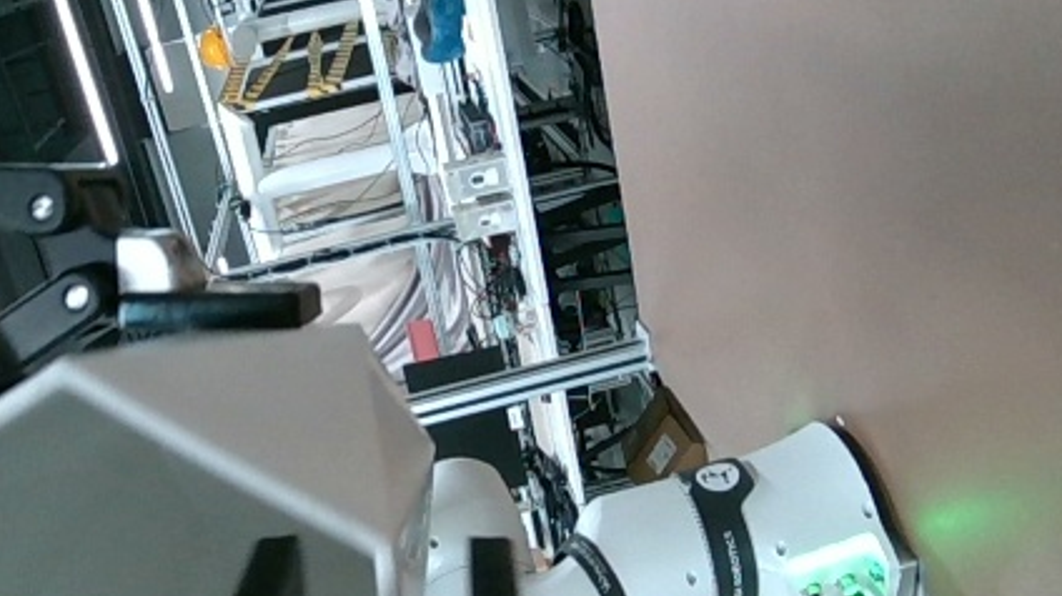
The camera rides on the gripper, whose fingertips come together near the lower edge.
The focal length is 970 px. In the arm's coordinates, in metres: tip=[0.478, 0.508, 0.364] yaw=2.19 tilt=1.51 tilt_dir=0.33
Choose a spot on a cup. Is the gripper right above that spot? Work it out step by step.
Cup: pixel (91, 562)
Spot straight below the gripper: (380, 589)
Offset right in the picture: about -0.015 m
Offset up in the picture: about -0.003 m
Picture right, in the arm's axes = (cos(yaw), sin(yaw)) = (cos(2.19), sin(2.19)) = (-0.580, 0.814)
Picture up, in the arm's axes = (-sin(yaw), cos(yaw)) = (-0.814, -0.580)
Move = offset right * picture right + offset up * picture up = -0.015 * (-0.580, 0.814) + (-0.003) * (-0.814, -0.580) = (0.011, -0.010) m
Target = tip + move = (0.478, 0.508) + (0.011, -0.010) = (0.489, 0.498) m
Distance to move = sqrt(0.011^2 + (-0.010)^2) = 0.015 m
Lined up (within 0.02 m)? 0.015 < 0.02, so yes
